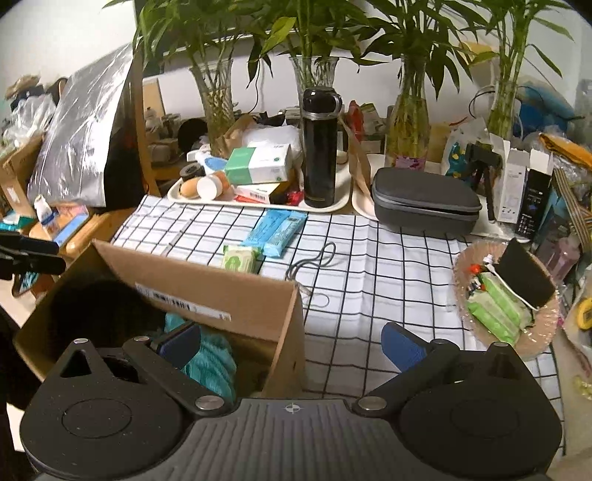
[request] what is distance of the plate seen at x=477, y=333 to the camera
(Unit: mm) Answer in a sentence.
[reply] From the lens, the plate seen at x=477, y=333 is about 323 millimeters away.
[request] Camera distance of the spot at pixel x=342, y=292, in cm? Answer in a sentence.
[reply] In camera coordinates, the spot at pixel x=342, y=292 has a depth of 40.8 centimeters.
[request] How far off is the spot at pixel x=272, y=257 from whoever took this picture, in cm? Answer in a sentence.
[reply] The depth of the spot at pixel x=272, y=257 is 47.2 centimeters.
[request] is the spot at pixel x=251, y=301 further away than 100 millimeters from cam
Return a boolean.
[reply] True
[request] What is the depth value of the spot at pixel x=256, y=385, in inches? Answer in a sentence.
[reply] The spot at pixel x=256, y=385 is at a depth of 11.8 inches.
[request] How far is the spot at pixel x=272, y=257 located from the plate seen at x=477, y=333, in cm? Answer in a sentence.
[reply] The plate seen at x=477, y=333 lies at a distance from the spot at pixel x=272, y=257 of about 35.1 centimeters.
